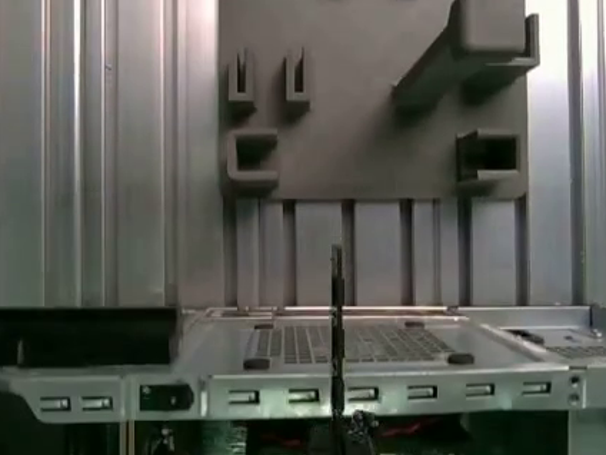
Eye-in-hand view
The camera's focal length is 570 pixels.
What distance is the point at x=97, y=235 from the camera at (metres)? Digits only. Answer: 0.376
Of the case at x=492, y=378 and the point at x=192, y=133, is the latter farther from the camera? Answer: Yep.
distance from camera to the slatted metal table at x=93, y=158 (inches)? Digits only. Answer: 14.8
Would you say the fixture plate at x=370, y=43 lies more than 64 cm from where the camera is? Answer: Nope.
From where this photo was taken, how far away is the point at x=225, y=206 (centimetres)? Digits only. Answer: 38.0
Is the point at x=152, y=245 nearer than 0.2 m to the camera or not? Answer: Nope.
